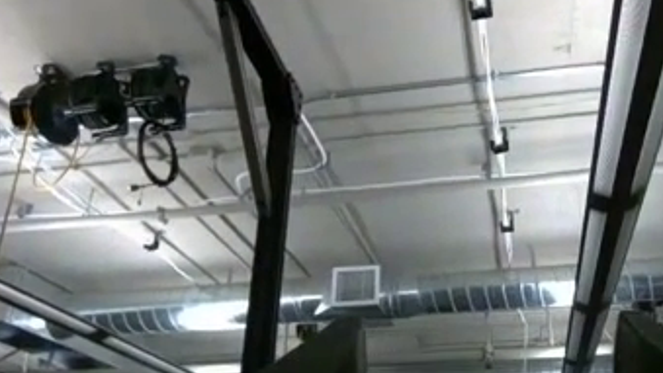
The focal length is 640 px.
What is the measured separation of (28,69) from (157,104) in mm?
592

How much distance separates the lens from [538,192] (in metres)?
3.50

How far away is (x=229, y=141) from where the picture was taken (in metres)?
3.31

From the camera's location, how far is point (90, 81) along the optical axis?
2943 millimetres

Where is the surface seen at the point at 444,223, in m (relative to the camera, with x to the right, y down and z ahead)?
(0.705, 0.230, 3.852)

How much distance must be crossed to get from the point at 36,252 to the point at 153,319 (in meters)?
0.86

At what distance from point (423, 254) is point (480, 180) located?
101.7 centimetres

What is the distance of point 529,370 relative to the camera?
501.9 cm

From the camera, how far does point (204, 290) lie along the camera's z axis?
15.232 feet

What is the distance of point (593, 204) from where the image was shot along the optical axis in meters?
2.31

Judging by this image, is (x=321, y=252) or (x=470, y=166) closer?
(x=470, y=166)

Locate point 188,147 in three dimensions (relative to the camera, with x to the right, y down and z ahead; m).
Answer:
(-0.709, -0.192, 3.391)

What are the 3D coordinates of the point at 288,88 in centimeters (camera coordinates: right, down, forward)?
(-6.1, -14.8, 100.3)

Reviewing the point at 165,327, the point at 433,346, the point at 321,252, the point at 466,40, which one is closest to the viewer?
the point at 466,40

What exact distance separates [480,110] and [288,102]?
2.09m

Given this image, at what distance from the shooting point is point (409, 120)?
3.08 metres

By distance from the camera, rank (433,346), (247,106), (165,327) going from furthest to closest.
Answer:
1. (433,346)
2. (165,327)
3. (247,106)

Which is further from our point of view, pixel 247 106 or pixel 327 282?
pixel 327 282

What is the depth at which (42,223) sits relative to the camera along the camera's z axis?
12.912 ft

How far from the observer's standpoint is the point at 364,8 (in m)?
2.48

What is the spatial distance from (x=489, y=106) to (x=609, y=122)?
3.475ft

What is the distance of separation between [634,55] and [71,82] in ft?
7.75

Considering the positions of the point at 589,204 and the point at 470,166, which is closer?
the point at 589,204
